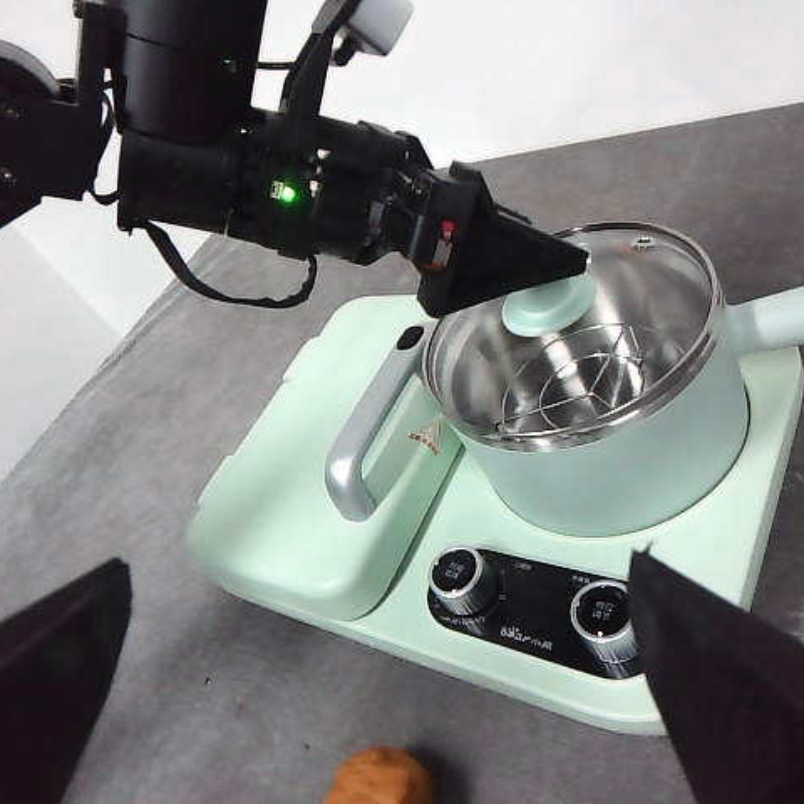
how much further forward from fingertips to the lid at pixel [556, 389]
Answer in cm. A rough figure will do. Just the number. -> 26
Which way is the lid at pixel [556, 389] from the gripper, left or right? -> right
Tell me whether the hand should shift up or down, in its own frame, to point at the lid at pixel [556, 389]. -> down
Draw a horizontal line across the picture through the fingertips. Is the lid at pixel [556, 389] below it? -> no
